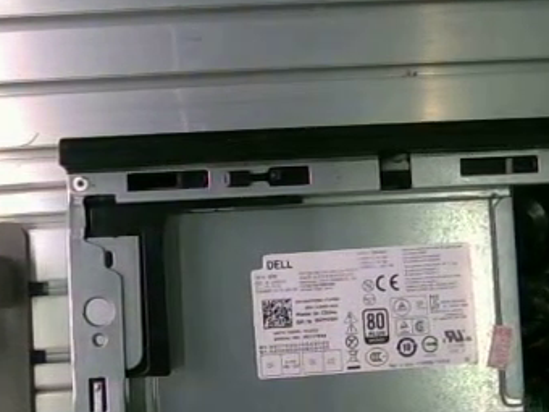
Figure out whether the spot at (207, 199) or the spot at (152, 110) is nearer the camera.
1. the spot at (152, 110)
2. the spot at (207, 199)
2.
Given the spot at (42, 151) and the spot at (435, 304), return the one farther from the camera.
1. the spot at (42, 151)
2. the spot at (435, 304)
1.
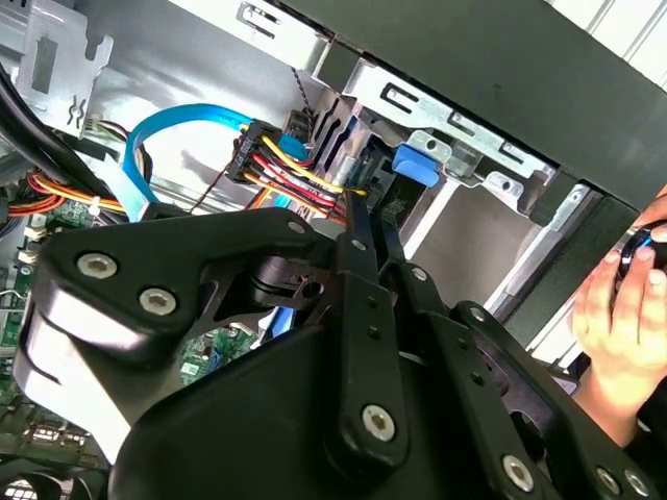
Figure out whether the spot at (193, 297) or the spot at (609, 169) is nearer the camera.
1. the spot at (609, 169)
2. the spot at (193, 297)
2.
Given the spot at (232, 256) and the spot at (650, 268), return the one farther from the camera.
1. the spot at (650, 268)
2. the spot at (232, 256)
1.
